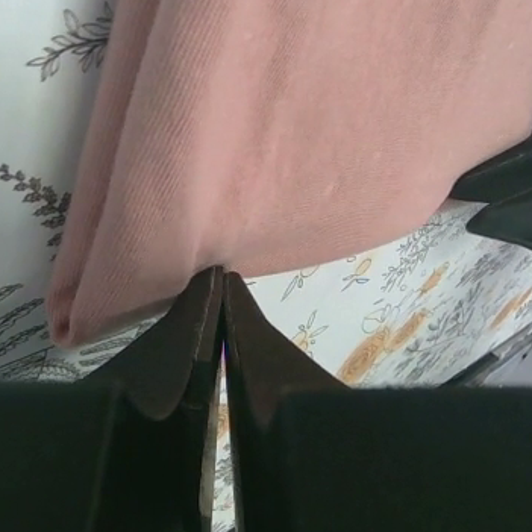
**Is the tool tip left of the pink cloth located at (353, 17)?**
Yes

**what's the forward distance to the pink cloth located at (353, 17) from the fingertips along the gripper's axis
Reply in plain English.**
Along the gripper's pointing direction, the pink cloth located at (353, 17) lies ahead of the fingertips by 33 mm.

